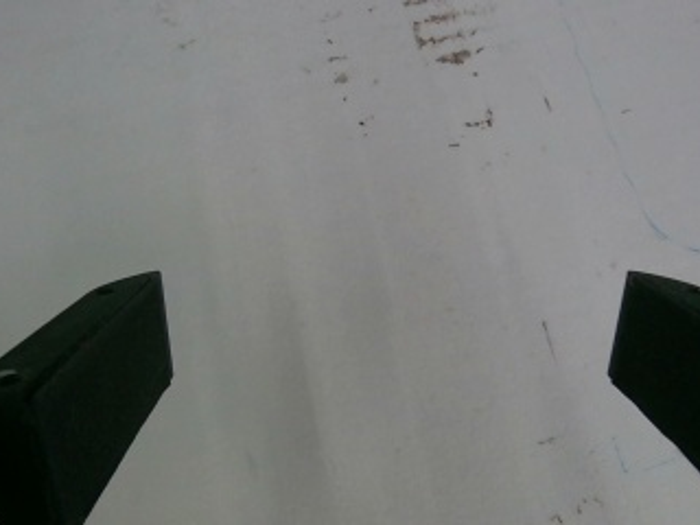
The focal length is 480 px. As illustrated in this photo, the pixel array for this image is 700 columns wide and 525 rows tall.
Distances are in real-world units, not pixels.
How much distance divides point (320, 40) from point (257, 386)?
148 mm

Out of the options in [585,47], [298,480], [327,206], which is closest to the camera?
[298,480]

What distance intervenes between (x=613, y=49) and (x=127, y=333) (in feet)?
0.814

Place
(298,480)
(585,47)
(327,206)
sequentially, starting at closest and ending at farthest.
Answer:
1. (298,480)
2. (327,206)
3. (585,47)

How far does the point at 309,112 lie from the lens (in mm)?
200

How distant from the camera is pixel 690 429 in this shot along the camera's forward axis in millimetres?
79

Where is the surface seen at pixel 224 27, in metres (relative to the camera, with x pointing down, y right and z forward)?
(-0.101, -0.054, 0.203)

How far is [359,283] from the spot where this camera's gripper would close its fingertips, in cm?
7.5

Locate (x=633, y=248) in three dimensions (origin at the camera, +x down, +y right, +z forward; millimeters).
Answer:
(-6, 123, 206)

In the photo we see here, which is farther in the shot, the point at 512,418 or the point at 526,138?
the point at 526,138

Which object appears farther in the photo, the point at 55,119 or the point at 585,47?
the point at 585,47

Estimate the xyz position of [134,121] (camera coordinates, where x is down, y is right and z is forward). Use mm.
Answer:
(-57, -87, 189)

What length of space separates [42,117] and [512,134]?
195mm

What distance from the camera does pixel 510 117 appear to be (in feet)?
0.695

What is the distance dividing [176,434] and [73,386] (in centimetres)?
11.3

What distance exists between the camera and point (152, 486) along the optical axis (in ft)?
0.533

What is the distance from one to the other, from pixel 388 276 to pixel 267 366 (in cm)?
5.8

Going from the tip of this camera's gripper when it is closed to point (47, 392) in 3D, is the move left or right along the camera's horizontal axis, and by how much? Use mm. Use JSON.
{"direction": "left", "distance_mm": 47}

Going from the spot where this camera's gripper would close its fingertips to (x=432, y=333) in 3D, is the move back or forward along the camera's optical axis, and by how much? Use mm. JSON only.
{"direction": "forward", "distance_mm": 74}

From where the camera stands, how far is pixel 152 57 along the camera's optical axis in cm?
19.6

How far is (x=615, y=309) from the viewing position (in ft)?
0.652

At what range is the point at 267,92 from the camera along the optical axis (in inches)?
7.85

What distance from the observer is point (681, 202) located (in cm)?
21.4

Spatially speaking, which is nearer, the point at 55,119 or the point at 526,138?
the point at 55,119

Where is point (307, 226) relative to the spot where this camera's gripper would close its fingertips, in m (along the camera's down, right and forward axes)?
(-0.023, -0.025, 0.077)

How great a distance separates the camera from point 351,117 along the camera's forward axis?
20.2cm

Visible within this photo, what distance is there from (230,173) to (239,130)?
0.019 meters
